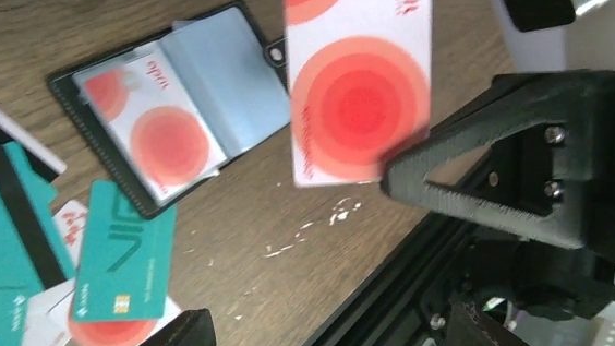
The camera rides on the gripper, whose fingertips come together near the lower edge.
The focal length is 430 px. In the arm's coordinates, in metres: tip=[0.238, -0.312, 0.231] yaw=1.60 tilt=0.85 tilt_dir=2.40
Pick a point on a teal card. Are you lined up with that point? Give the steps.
Teal card: pixel (122, 279)
Where the gripper would land, going straight down: (114, 271)
Offset right in the picture ≈ 0.005 m
Offset up in the picture ≈ -0.005 m
Picture right, in the arm's axes = (cos(yaw), sin(yaw)) = (cos(1.60), sin(1.60)) = (-0.029, 1.000)
Picture up, in the arm's axes = (-sin(yaw), cos(yaw)) = (-1.000, -0.029)
Move = offset right × picture right + offset up × picture up = 0.005 × (-0.029, 1.000) + (-0.005) × (-1.000, -0.029) = (0.005, 0.005) m
Goal = tip + move = (0.238, -0.312) + (0.005, 0.005) = (0.243, -0.307) m
Length of the move = √(0.005² + 0.005²) = 0.007 m
Lined up (within 0.02 m)? 0.007 < 0.02, so yes
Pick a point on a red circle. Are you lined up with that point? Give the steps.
Red circle: pixel (168, 138)
Where the gripper would land, going straight down: (114, 271)
Offset right in the picture ≈ 0.028 m
Offset up in the picture ≈ 0.087 m
Picture right, in the arm's axes = (cos(yaw), sin(yaw)) = (cos(1.60), sin(1.60)) = (-0.029, 1.000)
Picture up, in the arm's axes = (-sin(yaw), cos(yaw)) = (-1.000, -0.029)
Move = offset right × picture right + offset up × picture up = 0.028 × (-0.029, 1.000) + 0.087 × (-1.000, -0.029) = (-0.088, 0.025) m
Goal = tip + move = (0.238, -0.312) + (-0.088, 0.025) = (0.150, -0.287) m
Length of the move = √((-0.088)² + 0.025²) = 0.091 m
Lined up (within 0.02 m)? 0.091 ≥ 0.02, so no
